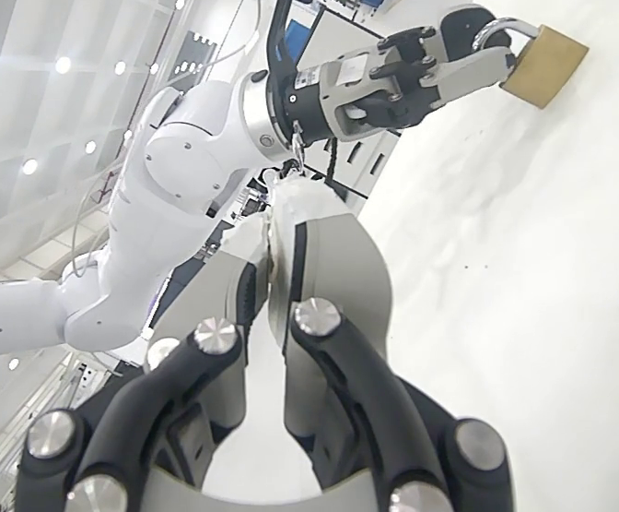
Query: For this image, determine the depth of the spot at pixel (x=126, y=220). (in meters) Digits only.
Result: 0.409
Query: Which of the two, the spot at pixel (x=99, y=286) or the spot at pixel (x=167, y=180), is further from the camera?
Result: spot at pixel (x=99, y=286)
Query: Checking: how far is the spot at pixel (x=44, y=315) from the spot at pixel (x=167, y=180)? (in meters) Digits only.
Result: 0.281
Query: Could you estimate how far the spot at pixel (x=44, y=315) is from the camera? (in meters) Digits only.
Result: 0.506
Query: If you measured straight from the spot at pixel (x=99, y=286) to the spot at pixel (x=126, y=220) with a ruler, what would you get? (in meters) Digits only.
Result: 0.126
